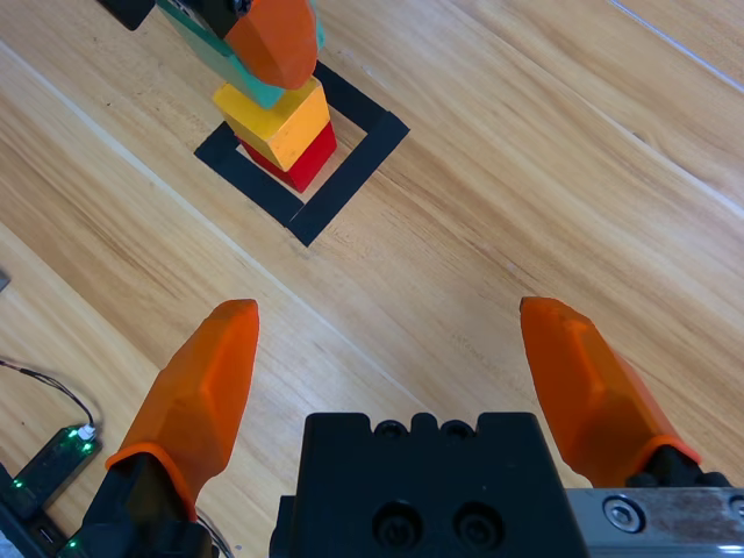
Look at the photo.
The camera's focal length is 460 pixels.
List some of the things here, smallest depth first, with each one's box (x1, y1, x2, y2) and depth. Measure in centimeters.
- yellow block: [213, 77, 330, 171]; 22.0 cm
- red block: [241, 122, 337, 193]; 27.6 cm
- black square tape outline: [195, 62, 409, 246]; 29.8 cm

